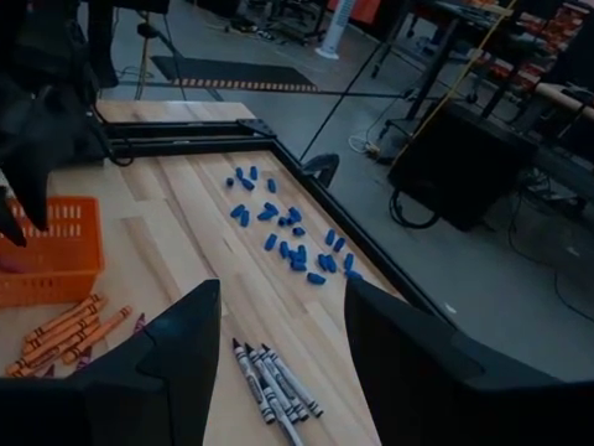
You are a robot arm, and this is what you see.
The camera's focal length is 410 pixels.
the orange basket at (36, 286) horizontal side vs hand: left
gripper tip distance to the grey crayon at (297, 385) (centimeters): 32.6
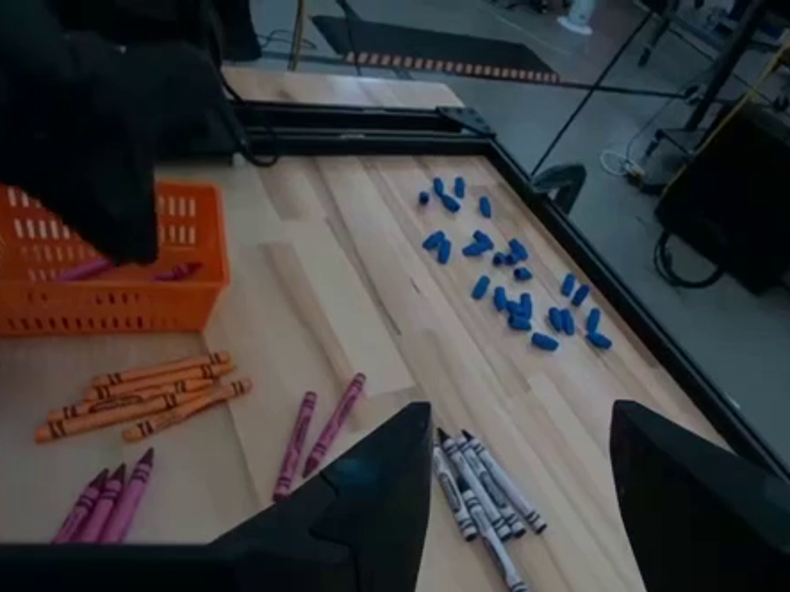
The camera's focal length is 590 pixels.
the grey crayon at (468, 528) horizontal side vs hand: left
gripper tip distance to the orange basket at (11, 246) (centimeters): 44.6
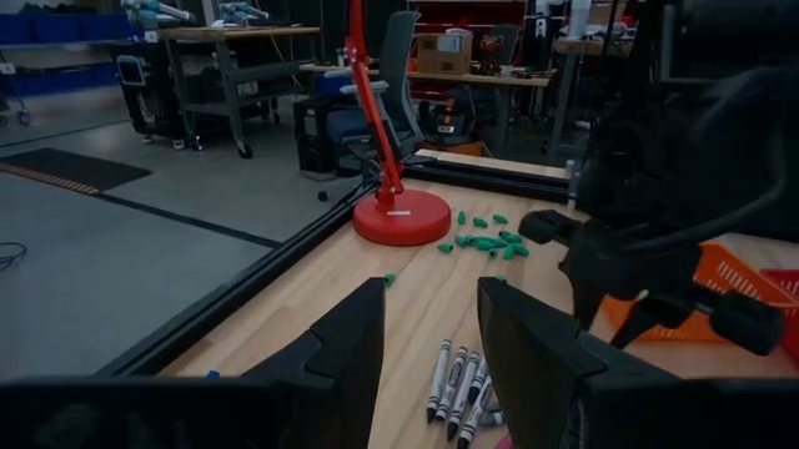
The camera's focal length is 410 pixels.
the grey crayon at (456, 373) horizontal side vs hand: right
